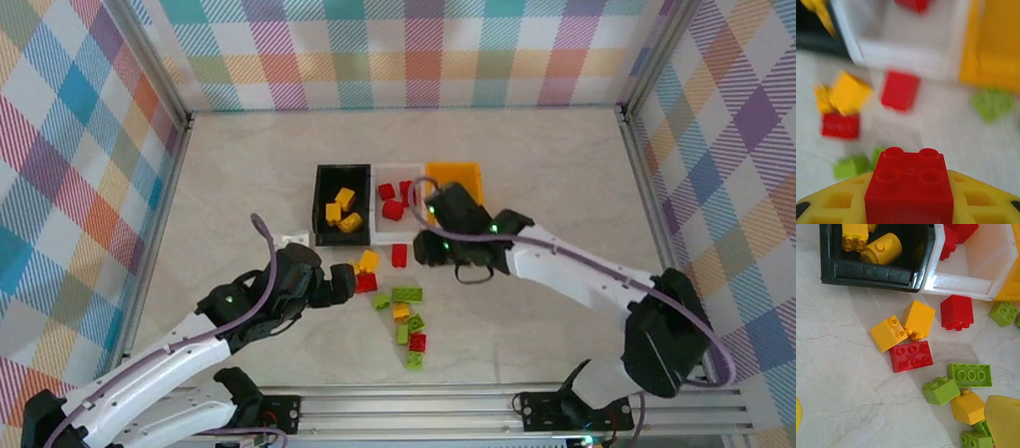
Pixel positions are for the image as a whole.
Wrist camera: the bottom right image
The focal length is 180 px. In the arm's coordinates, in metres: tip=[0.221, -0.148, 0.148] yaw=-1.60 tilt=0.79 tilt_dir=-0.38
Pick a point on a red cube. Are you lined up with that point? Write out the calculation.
Red cube: pixel (957, 311)
Spot straight below the gripper: (856, 397)
Gap right in the image ≈ 0.125 m
Gap up in the image ≈ 0.108 m
Image right, in the arm's axes = (cos(yaw), sin(yaw)) = (cos(-1.60), sin(-1.60)) = (-0.029, -1.000)
Image up, in the arm's axes = (-sin(yaw), cos(yaw)) = (1.000, -0.029)
Move = gap right × image right + gap up × image up = 0.125 × (-0.029, -1.000) + 0.108 × (1.000, -0.029) = (0.104, -0.128) m
New position = tip + move = (0.221, -0.148) + (0.104, -0.128) = (0.325, -0.276) m
Length of the move = √(0.104² + (-0.128)²) = 0.165 m
Lined up (within 0.02 m)? 0.165 ≥ 0.02, so no
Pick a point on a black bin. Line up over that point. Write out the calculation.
Black bin: pixel (870, 270)
Spot straight below the gripper: (856, 397)
Gap right in the image ≈ 0.005 m
Gap up in the image ≈ 0.140 m
Image right, in the arm's axes = (cos(yaw), sin(yaw)) = (cos(-1.60), sin(-1.60)) = (-0.029, -1.000)
Image up, in the arm's axes = (-sin(yaw), cos(yaw)) = (1.000, -0.029)
Move = gap right × image right + gap up × image up = 0.005 × (-0.029, -1.000) + 0.140 × (1.000, -0.029) = (0.140, -0.009) m
New position = tip + move = (0.221, -0.148) + (0.140, -0.009) = (0.361, -0.157) m
Length of the move = √(0.140² + (-0.009)²) = 0.140 m
Lined up already (within 0.02 m)? 0.140 ≥ 0.02, so no
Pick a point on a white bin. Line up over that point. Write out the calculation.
White bin: pixel (977, 280)
Spot straight below the gripper: (856, 397)
Gap right in the image ≈ 0.153 m
Gap up in the image ≈ 0.152 m
Image right, in the arm's axes = (cos(yaw), sin(yaw)) = (cos(-1.60), sin(-1.60)) = (-0.029, -1.000)
Image up, in the arm's axes = (-sin(yaw), cos(yaw)) = (1.000, -0.029)
Move = gap right × image right + gap up × image up = 0.153 × (-0.029, -1.000) + 0.152 × (1.000, -0.029) = (0.148, -0.157) m
New position = tip + move = (0.221, -0.148) + (0.148, -0.157) = (0.369, -0.305) m
Length of the move = √(0.148² + (-0.157)²) = 0.216 m
Lined up already (within 0.02 m)? 0.216 ≥ 0.02, so no
